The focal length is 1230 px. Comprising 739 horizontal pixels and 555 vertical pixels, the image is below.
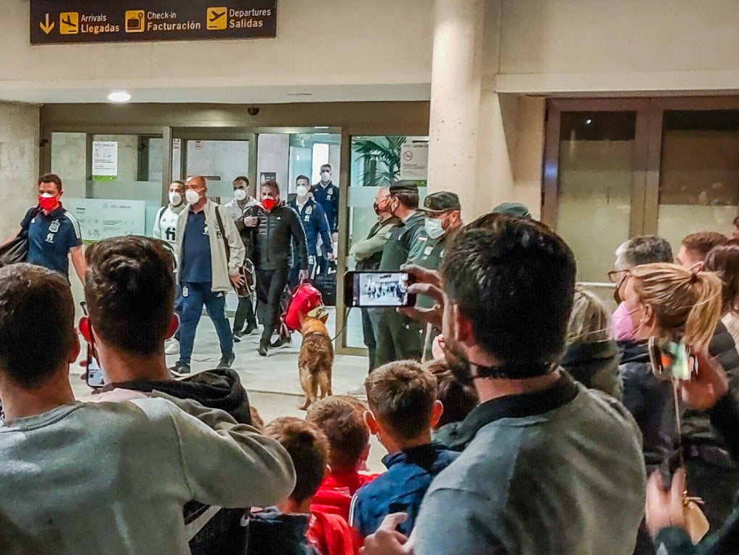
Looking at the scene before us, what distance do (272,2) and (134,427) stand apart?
870 cm

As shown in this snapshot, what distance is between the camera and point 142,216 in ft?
44.8

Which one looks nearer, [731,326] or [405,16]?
[731,326]

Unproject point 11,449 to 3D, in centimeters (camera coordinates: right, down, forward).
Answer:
(-59, 29, 199)

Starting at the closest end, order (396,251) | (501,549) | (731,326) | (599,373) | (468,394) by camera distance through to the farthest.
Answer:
(501,549) → (599,373) → (468,394) → (731,326) → (396,251)

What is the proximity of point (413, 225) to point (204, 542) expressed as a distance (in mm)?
6359

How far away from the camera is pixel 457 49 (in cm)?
954

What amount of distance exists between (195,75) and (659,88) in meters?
4.02

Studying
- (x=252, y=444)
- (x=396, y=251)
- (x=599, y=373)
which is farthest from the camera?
(x=396, y=251)

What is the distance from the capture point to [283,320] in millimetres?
11988

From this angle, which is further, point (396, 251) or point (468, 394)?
point (396, 251)

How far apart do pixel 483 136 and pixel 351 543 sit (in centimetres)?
704

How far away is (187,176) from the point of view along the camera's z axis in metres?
14.0

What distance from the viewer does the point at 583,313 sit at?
12.1 feet

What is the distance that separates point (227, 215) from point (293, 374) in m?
1.72

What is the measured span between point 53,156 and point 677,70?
24.4 ft

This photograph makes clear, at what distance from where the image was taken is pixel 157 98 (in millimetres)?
12418

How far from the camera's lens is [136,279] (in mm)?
2377

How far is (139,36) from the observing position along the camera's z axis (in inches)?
429

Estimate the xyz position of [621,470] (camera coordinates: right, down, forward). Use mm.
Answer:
(416, 320, 2042)

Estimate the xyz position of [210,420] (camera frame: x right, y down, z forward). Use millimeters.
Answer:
(-302, 271, 2309)

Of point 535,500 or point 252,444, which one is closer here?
point 535,500

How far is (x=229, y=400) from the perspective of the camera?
97.1 inches
